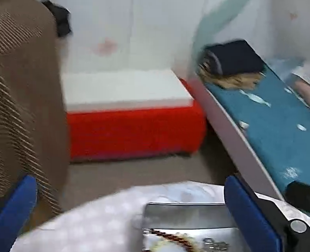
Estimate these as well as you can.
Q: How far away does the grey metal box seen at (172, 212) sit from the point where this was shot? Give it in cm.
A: Around 26.5cm.
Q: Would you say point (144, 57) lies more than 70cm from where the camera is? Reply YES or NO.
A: YES.
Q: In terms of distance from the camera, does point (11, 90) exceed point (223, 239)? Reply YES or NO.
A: YES.
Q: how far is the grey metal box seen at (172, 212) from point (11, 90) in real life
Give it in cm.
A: Around 41.9cm.
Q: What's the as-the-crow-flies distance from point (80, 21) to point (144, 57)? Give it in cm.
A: Around 39.8cm.
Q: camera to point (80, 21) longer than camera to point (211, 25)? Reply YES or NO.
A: NO.
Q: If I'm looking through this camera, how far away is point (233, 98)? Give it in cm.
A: Around 112.0cm.
